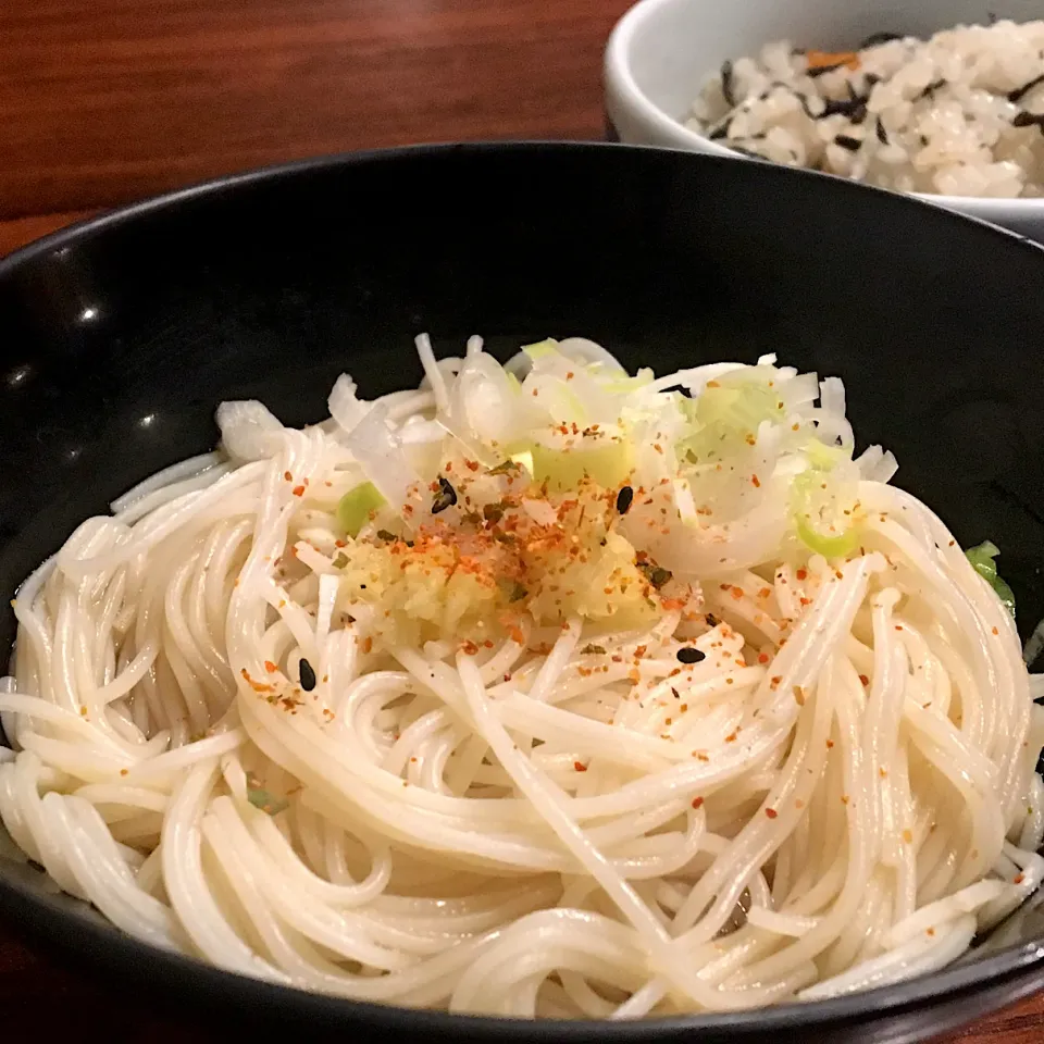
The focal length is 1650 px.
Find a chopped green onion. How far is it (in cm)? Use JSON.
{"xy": [583, 465], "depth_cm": 20.1}
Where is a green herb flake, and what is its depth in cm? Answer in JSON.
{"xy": [990, 571], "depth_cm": 21.0}
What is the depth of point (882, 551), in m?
0.204
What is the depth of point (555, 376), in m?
0.213
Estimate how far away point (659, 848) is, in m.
0.180
